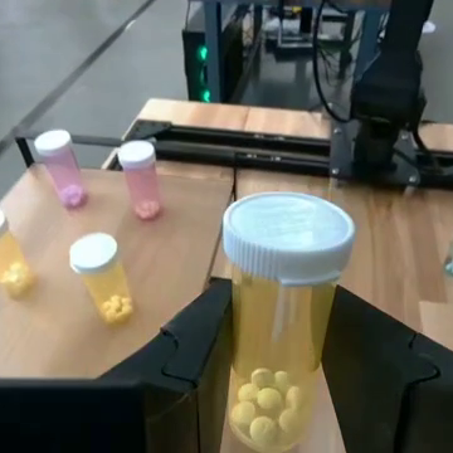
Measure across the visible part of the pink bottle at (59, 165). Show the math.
Real span: about 6.4 cm
Opposite edges: (50, 131), (70, 207)
Apparent span = sqrt((70 - 50)^2 + (207 - 131)^2) = 79 px
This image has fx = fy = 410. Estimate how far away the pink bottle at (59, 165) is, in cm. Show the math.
Depth = focal length * real span / apparent span = 410 * 6.4 / 79 = 33.2 cm
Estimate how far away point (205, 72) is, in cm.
195.1
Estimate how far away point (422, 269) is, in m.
0.473
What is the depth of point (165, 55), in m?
2.777
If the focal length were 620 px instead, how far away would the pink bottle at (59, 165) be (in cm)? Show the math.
Depth = focal length * real span / apparent span = 620 * 6.4 / 79 = 50.2 cm
